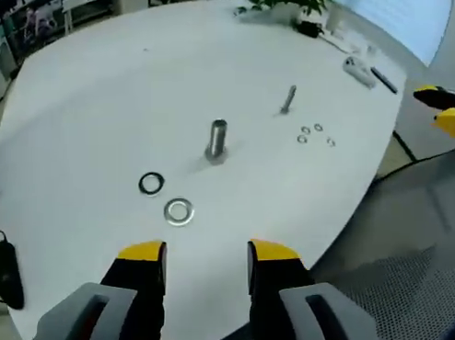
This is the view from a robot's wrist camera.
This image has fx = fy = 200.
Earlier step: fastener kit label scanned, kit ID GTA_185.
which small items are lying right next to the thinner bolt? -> four small rings
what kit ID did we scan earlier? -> GTA_185
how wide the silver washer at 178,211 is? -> 37 millimetres
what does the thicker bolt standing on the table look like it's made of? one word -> Metal
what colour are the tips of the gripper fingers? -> The gripper fingertips are yellow.
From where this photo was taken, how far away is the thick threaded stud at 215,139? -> 244 millimetres
